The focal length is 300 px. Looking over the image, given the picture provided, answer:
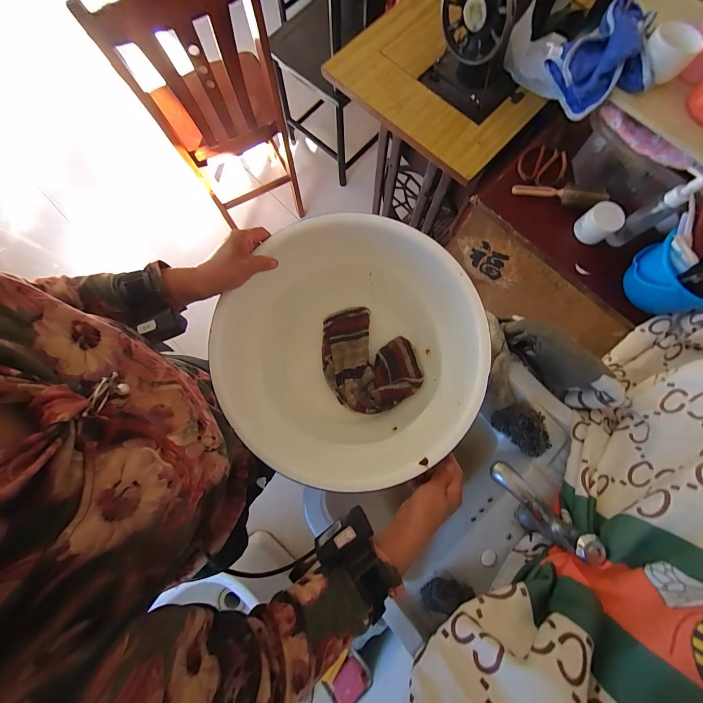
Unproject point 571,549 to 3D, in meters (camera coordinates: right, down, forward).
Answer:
(0.288, 0.259, 0.393)

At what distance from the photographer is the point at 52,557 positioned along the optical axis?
0.16m

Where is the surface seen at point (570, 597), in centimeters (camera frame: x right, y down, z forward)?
(26.3, 29.6, 36.1)

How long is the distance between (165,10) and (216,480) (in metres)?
1.01

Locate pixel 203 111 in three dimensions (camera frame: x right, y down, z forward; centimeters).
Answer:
(-43.5, -70.6, 88.4)

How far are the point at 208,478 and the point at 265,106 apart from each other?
1.12 meters

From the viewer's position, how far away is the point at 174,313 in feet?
1.27

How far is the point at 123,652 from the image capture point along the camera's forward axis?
0.537 ft

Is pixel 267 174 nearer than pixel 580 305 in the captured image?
No

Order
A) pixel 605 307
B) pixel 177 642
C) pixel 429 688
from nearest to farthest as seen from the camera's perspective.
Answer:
1. pixel 177 642
2. pixel 429 688
3. pixel 605 307

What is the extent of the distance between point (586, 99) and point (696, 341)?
46.8 centimetres

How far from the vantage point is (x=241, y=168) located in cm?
148.0

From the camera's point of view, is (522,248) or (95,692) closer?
(95,692)

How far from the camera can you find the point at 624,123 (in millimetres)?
502

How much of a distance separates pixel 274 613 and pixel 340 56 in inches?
40.42

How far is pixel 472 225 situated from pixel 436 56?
1.256ft

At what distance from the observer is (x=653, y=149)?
1.654ft

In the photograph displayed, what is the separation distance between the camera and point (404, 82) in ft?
2.21

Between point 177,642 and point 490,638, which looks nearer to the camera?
point 177,642

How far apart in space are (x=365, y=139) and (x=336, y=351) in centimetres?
145.3

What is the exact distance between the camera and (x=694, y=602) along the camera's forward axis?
279 mm

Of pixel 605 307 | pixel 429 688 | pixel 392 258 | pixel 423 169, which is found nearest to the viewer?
pixel 429 688

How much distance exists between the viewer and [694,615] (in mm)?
276
